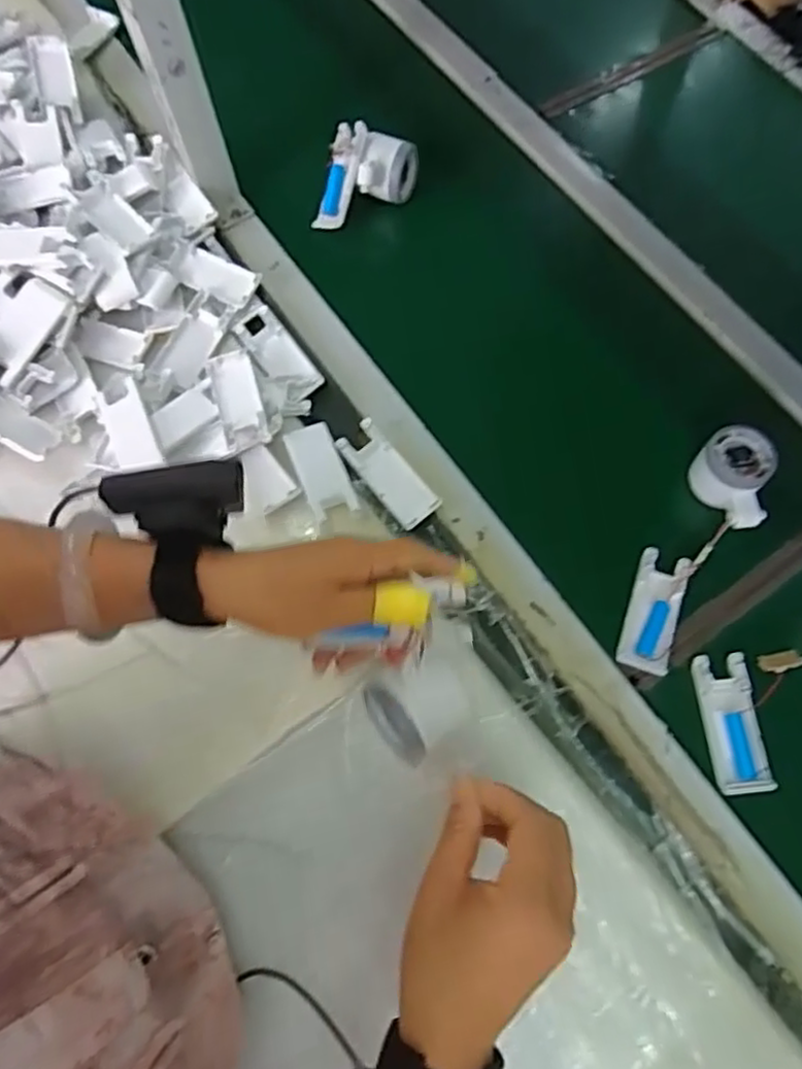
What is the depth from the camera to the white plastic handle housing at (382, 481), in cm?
60.6
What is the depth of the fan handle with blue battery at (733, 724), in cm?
53.2
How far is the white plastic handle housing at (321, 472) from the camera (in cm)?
59.1
